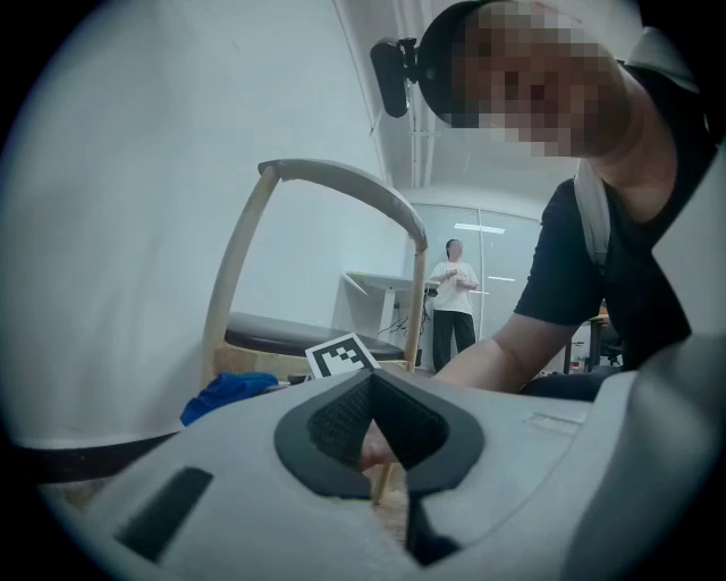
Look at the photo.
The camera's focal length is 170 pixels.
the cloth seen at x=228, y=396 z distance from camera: 14.0 centimetres
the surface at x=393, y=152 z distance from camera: 204.4 centimetres
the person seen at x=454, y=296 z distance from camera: 171.9 centimetres
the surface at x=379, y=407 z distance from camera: 9.4 centimetres
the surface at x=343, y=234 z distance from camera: 104.2 centimetres
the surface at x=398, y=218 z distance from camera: 27.1 centimetres
